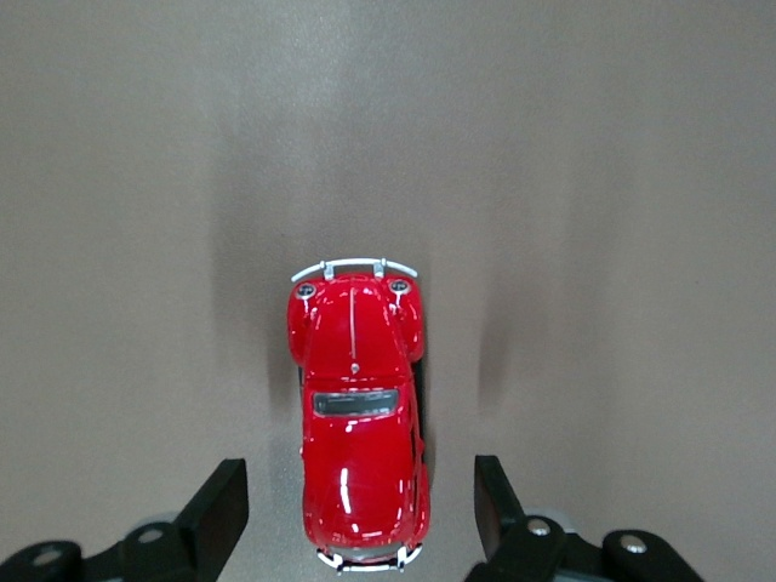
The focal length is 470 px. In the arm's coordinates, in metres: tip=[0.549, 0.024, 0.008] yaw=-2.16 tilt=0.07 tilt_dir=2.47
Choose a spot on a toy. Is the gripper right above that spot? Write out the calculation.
Toy: pixel (358, 424)
Where the gripper would land: (362, 473)
Gap right in the picture ≈ 0.001 m
Gap up in the picture ≈ 0.027 m
Picture right, in the arm's axes = (cos(yaw), sin(yaw)) = (cos(-2.16), sin(-2.16)) = (-0.556, -0.831)
Picture up, in the arm's axes = (-sin(yaw), cos(yaw)) = (0.831, -0.556)
Move = gap right × picture right + gap up × picture up = 0.001 × (-0.556, -0.831) + 0.027 × (0.831, -0.556) = (0.022, -0.016) m
Goal = tip + move = (0.549, 0.024) + (0.022, -0.016) = (0.571, 0.008) m
Length of the move = √(0.022² + (-0.016)²) = 0.027 m
Lined up (within 0.02 m)? 0.027 ≥ 0.02, so no
